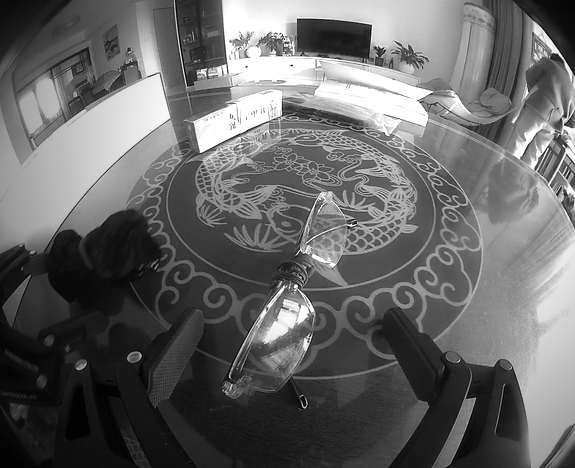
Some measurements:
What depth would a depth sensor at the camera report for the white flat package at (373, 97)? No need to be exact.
About 34 cm from the camera.
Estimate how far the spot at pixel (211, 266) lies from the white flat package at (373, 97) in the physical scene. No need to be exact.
41 cm or so.
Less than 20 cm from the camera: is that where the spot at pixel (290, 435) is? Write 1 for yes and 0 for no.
1
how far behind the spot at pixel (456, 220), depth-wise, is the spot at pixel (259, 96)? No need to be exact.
By about 8 cm.
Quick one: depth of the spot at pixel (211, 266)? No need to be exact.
Its depth is about 15 cm.
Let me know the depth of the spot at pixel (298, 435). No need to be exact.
Somewhere near 9 cm.
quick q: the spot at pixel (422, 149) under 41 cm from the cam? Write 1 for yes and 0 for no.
1
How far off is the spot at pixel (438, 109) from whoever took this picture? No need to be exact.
135 cm or so.
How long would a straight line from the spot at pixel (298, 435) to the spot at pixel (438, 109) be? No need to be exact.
~222 cm
